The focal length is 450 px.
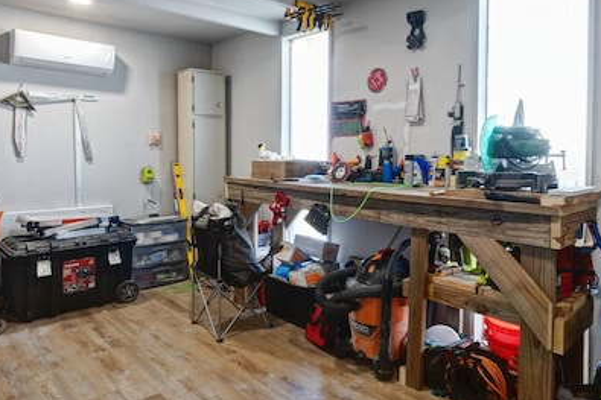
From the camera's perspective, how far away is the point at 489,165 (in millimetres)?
2345

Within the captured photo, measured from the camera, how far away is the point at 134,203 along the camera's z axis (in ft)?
16.2

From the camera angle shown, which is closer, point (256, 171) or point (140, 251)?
point (256, 171)

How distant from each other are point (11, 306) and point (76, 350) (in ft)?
3.28

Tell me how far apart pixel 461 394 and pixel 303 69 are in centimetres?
311

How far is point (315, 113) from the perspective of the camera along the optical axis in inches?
166

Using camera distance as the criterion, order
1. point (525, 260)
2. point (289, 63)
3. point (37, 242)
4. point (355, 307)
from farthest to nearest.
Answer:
point (289, 63), point (37, 242), point (355, 307), point (525, 260)

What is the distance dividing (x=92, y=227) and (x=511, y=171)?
3449 mm

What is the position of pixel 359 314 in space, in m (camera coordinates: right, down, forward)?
(0.37, 0.70, 2.84)

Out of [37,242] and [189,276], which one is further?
[189,276]

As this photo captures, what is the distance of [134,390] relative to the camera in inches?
102

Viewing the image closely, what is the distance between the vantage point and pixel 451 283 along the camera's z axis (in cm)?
245

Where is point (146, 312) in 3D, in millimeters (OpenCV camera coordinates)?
(-1270, 924, 3822)

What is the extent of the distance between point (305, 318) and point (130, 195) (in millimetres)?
2516

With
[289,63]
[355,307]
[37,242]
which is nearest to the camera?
[355,307]

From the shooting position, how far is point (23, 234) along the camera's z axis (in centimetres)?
403

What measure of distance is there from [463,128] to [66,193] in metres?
3.70

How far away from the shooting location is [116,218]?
14.0 feet

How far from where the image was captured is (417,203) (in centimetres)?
251

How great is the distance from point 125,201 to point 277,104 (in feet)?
6.35

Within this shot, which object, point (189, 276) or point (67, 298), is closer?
point (67, 298)

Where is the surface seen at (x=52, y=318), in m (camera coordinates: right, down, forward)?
(-1.98, 0.94, 3.69)

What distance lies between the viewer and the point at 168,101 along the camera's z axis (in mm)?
5096
